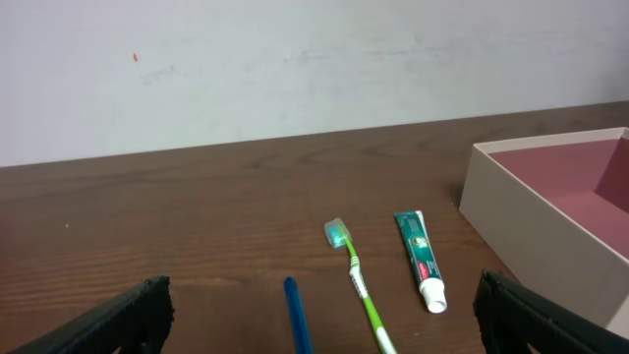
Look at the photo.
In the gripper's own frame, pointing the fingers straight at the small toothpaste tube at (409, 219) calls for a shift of 10.6 cm to the right and 13.3 cm down.
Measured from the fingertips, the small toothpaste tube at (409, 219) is 29.2 cm away.
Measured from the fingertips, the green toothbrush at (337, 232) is 27.0 cm away.
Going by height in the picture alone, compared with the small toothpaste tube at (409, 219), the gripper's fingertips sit lower.
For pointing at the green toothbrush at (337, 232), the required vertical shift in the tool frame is down.
